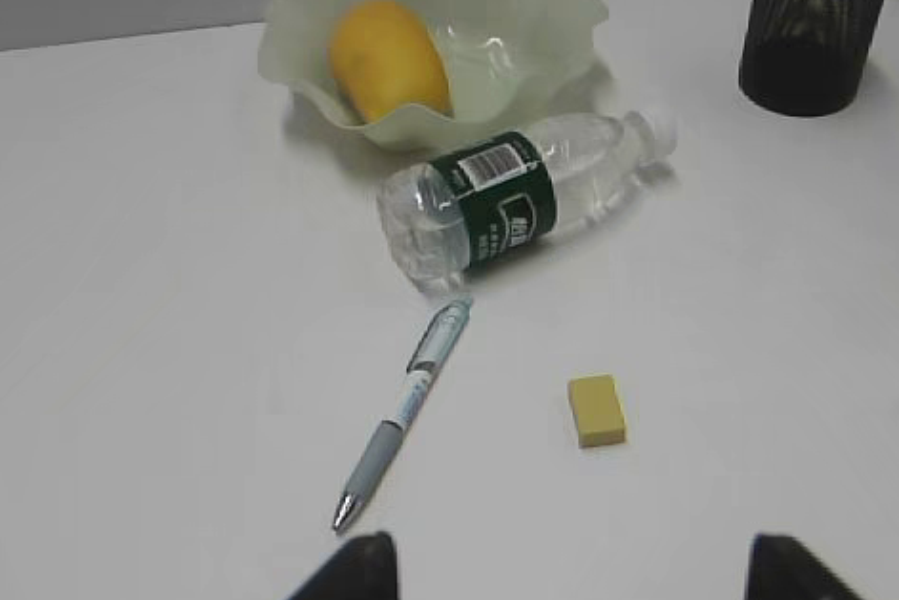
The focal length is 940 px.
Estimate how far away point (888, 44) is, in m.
0.658
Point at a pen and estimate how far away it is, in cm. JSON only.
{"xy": [443, 331], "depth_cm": 47.2}
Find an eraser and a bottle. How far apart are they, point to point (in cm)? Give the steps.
Eraser: at (592, 394), depth ≈ 43.4 cm
Bottle: at (457, 211), depth ≈ 46.5 cm
Difference across the image ≈ 11.1 cm
Depth difference = 46.5 − 43.4 = 3.1 cm
Distance = √(difference across the image² + depth difference²) = √(11.1² + 3.1²) = 11.5 cm
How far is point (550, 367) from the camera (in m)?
0.460
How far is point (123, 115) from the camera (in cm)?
59.6
